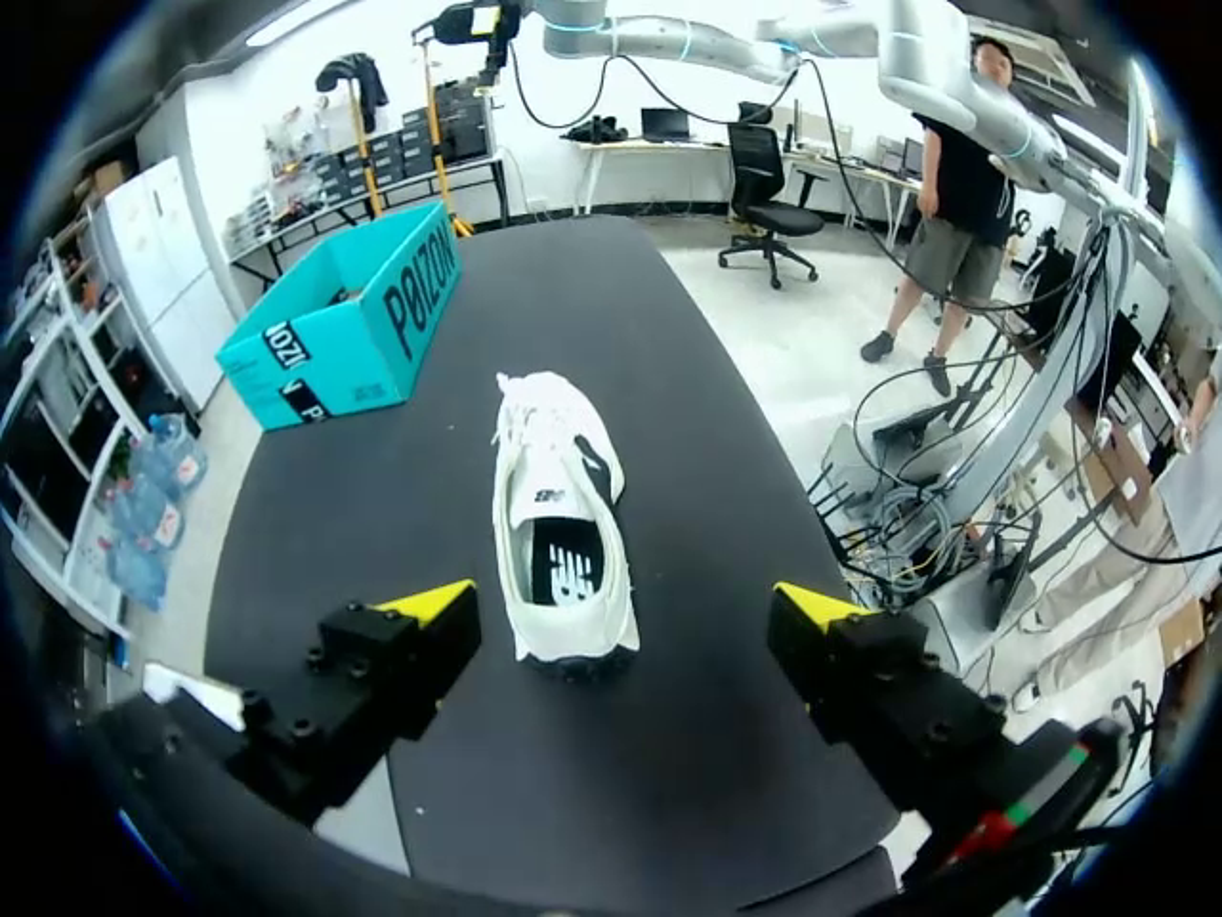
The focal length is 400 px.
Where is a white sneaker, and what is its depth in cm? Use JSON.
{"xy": [562, 564], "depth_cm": 28.7}
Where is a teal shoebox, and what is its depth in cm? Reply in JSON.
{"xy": [316, 354], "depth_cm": 36.9}
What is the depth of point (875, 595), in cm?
87.3
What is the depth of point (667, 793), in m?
0.21
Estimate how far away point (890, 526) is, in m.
0.94
